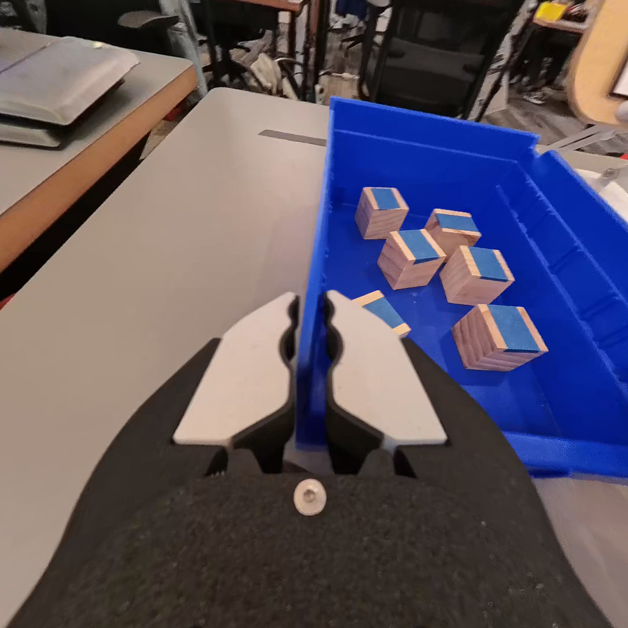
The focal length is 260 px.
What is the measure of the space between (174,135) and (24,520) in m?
0.44

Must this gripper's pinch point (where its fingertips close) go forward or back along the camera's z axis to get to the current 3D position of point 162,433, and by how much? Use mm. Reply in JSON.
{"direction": "back", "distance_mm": 79}

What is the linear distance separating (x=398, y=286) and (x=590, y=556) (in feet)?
0.69

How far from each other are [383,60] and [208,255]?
4.533 ft

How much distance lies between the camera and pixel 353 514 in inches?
1.84

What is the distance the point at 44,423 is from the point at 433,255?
0.30 metres

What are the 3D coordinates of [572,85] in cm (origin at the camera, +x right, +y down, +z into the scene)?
(26.6, -23.5, 27.1)

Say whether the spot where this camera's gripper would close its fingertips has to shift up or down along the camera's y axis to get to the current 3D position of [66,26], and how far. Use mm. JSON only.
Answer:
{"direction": "up", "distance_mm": 1030}

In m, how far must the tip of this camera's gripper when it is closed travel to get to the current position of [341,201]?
0.22

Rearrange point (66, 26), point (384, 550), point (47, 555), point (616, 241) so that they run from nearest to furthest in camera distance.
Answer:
point (384, 550)
point (47, 555)
point (616, 241)
point (66, 26)

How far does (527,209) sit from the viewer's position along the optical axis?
0.25 metres

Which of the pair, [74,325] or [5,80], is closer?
[74,325]

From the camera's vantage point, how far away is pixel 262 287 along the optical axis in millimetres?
240

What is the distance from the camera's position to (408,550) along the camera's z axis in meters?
0.04

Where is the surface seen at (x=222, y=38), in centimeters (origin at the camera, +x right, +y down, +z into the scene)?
(-70.0, -211.6, 202.3)

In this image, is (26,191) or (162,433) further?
(26,191)

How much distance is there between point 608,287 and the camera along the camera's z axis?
0.583 ft

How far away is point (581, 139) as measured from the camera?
350 mm

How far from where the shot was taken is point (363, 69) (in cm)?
125.8

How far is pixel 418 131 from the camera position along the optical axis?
26.4cm

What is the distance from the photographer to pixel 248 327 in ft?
0.33

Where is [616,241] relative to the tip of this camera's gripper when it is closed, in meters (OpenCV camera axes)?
(0.208, -0.040, 0.037)

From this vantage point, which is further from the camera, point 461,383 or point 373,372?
point 461,383

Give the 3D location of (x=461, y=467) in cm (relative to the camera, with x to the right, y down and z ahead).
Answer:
(3.2, 3.3, 5.7)

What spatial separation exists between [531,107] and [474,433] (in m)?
4.93

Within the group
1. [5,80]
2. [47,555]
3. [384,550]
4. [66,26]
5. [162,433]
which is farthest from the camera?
[66,26]

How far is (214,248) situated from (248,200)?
3.57 inches
